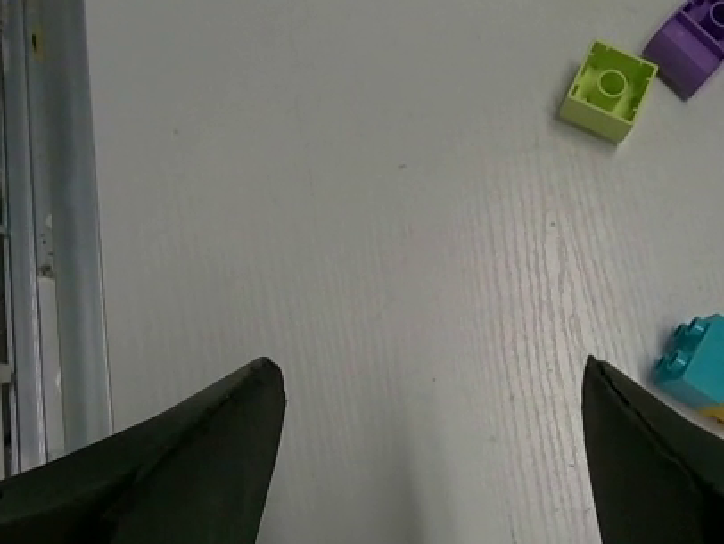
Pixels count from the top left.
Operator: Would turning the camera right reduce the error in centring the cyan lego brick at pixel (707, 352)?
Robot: Yes.
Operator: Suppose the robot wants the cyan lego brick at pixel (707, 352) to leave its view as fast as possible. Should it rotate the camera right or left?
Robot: Left.
